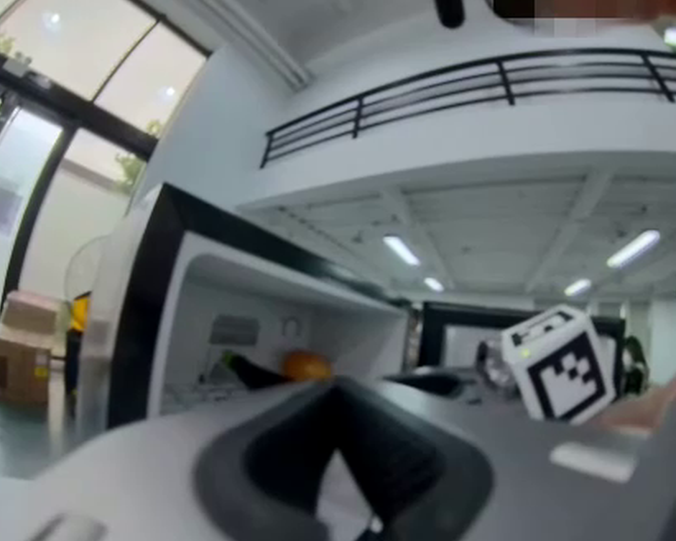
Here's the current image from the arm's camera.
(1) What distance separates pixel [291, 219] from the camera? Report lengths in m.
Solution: 3.747 m
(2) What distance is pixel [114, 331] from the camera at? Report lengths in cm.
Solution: 10.0 cm
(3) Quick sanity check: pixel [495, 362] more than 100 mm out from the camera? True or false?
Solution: true
